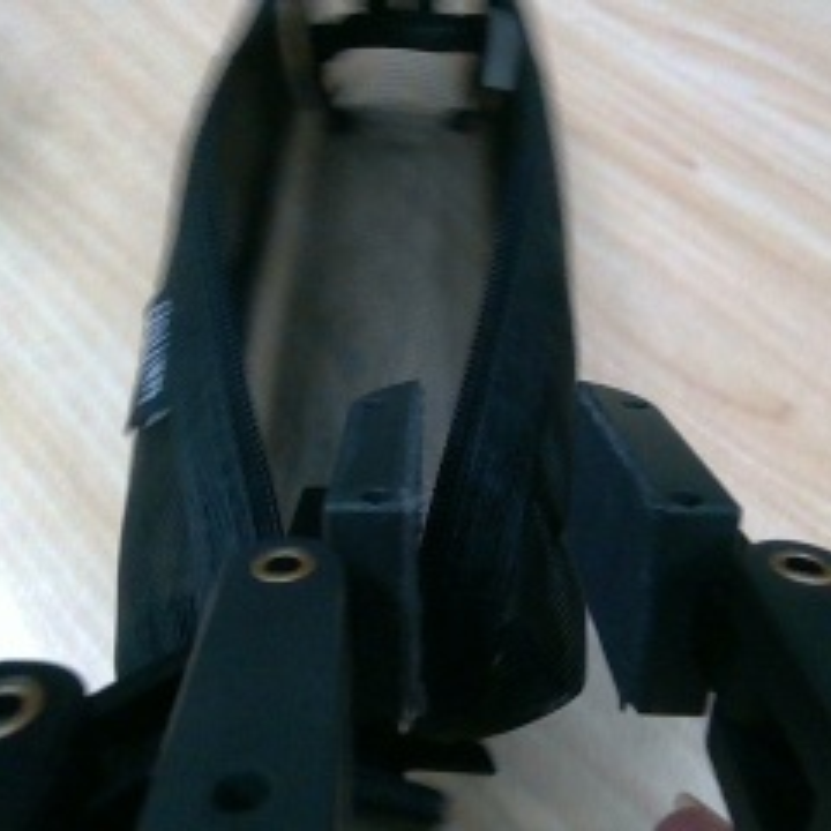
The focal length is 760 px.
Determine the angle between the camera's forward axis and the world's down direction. 32°
